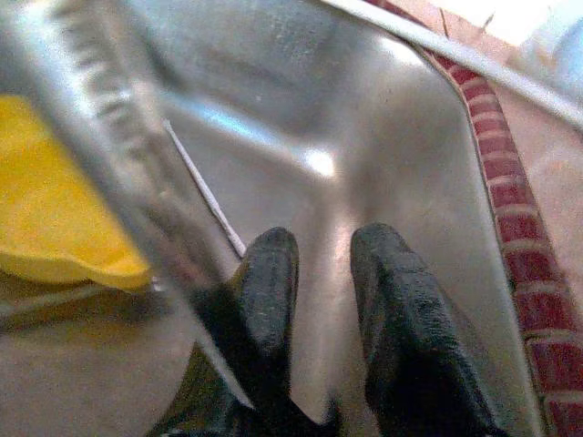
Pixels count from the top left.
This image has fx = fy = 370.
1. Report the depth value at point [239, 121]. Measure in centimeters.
The camera is 31.5 cm from point [239, 121].
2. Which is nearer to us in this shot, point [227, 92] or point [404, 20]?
Looks like point [404, 20].
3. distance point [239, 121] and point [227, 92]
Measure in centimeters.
That's roughly 2.6 cm.
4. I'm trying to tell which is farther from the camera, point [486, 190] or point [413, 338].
It would be point [486, 190].
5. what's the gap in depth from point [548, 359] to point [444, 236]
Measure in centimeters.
Estimated 6.2 cm.
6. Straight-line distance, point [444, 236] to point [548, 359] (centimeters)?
roughly 7.2 cm
